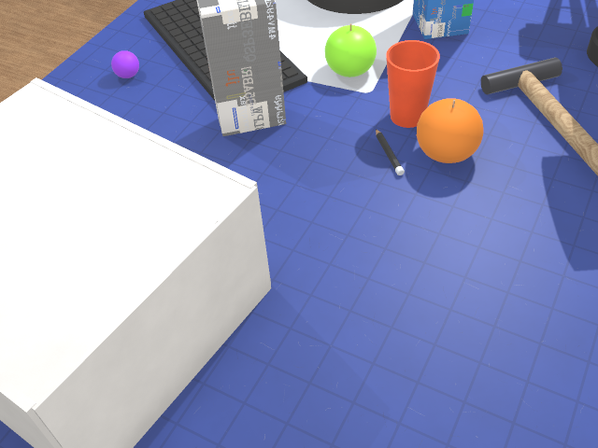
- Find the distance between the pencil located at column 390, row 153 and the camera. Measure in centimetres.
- Around 86.1 cm.
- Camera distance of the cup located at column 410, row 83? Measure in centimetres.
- It's 84.1 cm away.
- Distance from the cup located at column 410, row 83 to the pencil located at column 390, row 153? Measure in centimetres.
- My estimate is 9.0 cm.
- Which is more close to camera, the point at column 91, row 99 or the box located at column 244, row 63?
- The box located at column 244, row 63 is nearer.
